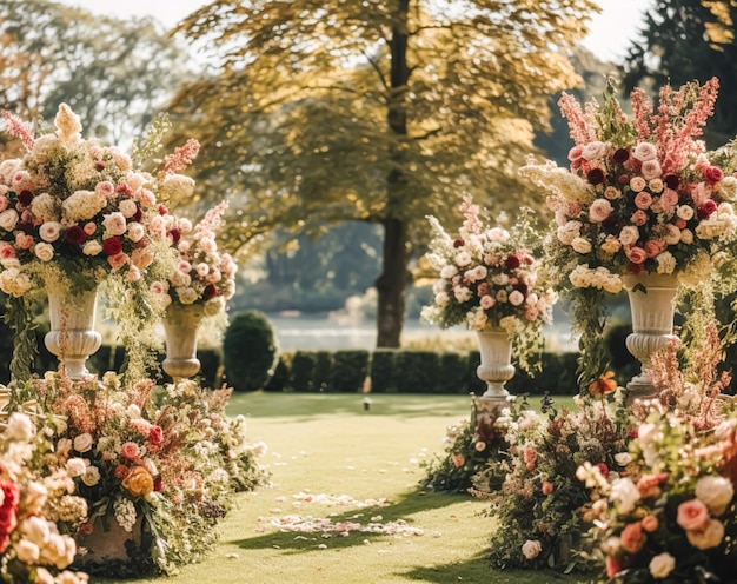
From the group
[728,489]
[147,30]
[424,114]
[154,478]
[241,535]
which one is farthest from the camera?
[147,30]

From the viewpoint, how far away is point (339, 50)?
22391mm

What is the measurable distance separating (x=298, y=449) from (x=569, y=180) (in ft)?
22.8

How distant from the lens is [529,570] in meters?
6.54

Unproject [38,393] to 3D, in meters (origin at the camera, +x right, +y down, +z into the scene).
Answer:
(-2.07, 0.64, 6.48)

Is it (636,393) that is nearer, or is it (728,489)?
(728,489)

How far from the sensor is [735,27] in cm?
2359

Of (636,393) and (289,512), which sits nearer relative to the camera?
(636,393)

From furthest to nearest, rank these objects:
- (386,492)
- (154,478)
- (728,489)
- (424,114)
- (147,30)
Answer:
(147,30) → (424,114) → (386,492) → (154,478) → (728,489)

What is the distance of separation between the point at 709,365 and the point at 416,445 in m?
8.19

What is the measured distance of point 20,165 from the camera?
7145 millimetres

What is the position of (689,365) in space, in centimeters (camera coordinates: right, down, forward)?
(226, 52, 727)

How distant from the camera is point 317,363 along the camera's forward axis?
22.4 m

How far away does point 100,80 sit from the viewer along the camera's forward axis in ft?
134

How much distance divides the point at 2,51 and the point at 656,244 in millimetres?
25640

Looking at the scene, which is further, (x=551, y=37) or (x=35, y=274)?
(x=551, y=37)

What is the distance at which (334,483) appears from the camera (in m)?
10.2

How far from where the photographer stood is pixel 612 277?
6914 millimetres

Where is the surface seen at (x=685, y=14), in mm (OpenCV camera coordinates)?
(8877, -7757, 28859)

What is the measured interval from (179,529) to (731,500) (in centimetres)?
392

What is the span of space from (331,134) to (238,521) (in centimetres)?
1347

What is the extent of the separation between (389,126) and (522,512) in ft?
52.7

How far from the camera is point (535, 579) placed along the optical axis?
626 centimetres
